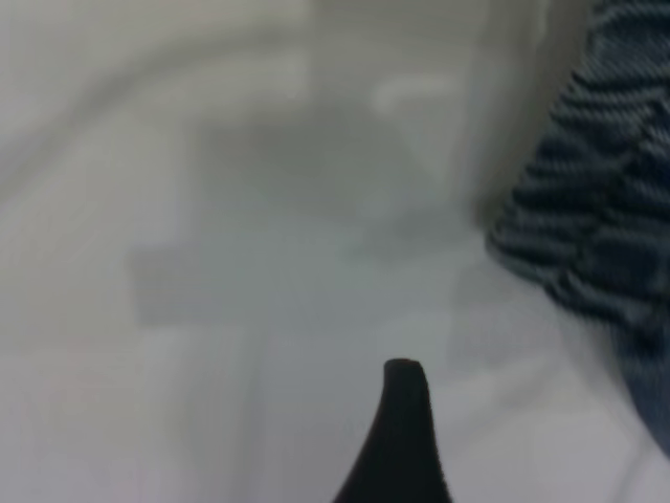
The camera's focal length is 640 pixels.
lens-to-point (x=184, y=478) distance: 5.9 inches
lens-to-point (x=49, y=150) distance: 5.0 inches
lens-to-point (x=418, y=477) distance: 3.4 inches
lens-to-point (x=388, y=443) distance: 3.7 inches
